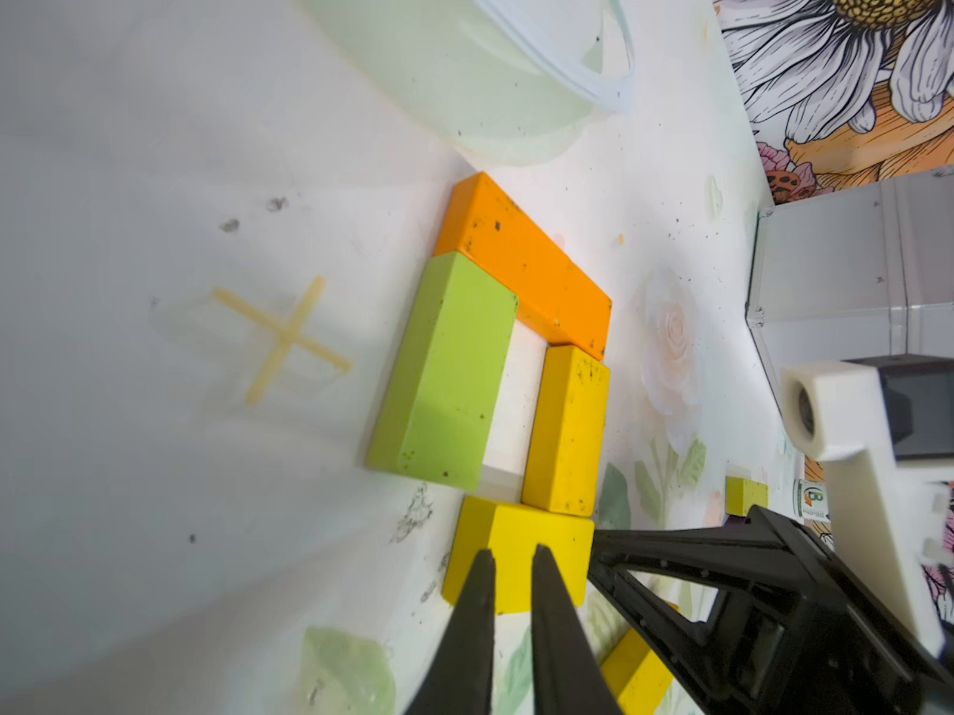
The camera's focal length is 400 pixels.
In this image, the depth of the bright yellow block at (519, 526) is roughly 13.0 cm.
